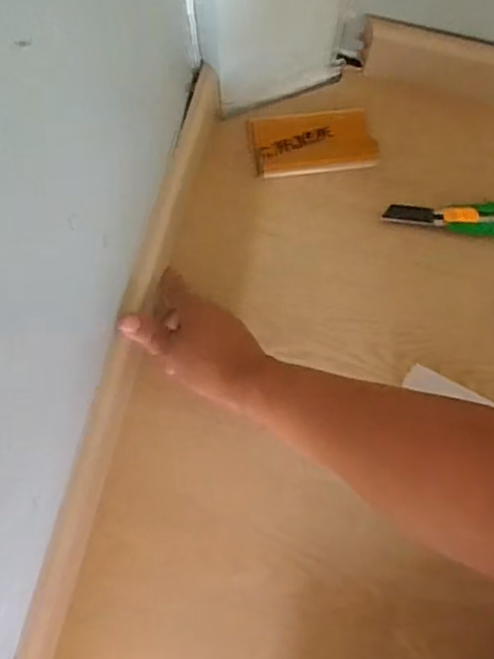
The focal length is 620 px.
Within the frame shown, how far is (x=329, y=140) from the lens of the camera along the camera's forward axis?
638mm

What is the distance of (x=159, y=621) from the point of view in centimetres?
56.3

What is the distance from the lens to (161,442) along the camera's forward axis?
1.888 feet

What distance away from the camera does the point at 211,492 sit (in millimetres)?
581

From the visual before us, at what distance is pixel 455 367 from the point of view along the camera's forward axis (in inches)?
24.07

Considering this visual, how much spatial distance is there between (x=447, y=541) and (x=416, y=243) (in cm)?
33.5

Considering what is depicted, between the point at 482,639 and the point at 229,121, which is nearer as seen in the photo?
the point at 482,639

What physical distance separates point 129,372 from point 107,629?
0.735ft

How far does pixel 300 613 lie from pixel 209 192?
0.406 meters

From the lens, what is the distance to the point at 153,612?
22.22 inches

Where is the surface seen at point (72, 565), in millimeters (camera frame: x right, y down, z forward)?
(-149, 201, 545)

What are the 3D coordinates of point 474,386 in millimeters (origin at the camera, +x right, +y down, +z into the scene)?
(221, 55, 609)

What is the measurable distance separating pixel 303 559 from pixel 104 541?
179mm

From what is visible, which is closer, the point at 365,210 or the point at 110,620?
the point at 110,620

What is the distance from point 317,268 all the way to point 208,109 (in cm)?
19.0

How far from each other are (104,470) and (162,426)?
64 millimetres

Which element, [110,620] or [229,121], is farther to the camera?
[229,121]

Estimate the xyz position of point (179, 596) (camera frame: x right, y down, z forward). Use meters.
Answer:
(-0.060, 0.237, 0.568)

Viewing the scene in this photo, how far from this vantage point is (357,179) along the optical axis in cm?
62.8

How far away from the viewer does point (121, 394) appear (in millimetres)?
553

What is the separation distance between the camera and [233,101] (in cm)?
63.9
